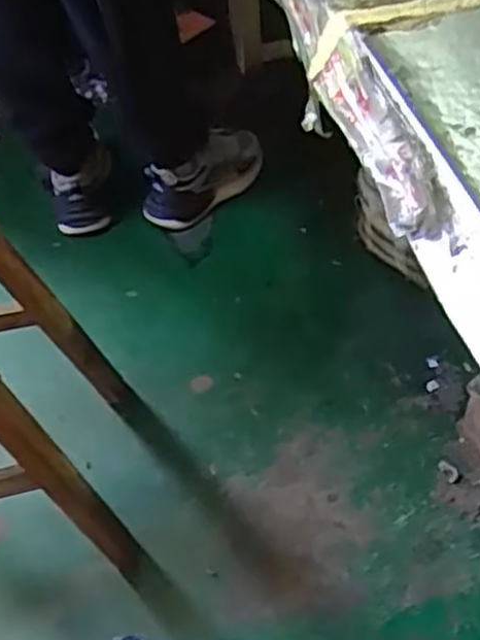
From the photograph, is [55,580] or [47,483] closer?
[47,483]

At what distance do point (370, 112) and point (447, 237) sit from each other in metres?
0.137

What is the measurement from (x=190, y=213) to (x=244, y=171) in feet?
0.478

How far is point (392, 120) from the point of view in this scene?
21.37 inches

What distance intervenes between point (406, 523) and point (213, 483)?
28.4 centimetres

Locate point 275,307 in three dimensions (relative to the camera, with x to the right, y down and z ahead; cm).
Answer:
(6.2, -2.1, 135.1)

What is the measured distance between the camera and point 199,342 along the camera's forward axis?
130.6 cm

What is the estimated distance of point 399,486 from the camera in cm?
112.2

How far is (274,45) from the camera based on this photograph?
1.670 m

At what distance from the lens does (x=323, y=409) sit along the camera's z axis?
121.7 centimetres

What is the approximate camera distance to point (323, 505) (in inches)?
43.90

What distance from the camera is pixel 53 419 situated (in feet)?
3.852

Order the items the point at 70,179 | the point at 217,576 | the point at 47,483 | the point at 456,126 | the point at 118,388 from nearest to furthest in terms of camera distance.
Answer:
the point at 456,126, the point at 47,483, the point at 217,576, the point at 118,388, the point at 70,179

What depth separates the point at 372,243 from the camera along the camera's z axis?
1394mm

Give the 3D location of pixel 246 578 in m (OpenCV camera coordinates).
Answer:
(0.009, 0.353, 1.060)

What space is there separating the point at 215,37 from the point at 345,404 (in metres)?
0.890

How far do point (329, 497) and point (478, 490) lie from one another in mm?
218

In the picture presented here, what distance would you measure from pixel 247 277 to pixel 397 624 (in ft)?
2.129

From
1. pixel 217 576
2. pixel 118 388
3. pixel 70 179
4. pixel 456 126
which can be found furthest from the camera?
pixel 70 179

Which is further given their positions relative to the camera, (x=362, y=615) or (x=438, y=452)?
(x=438, y=452)

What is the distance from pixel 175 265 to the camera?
1423mm

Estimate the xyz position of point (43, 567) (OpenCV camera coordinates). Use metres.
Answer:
(-0.269, 0.340, 1.088)
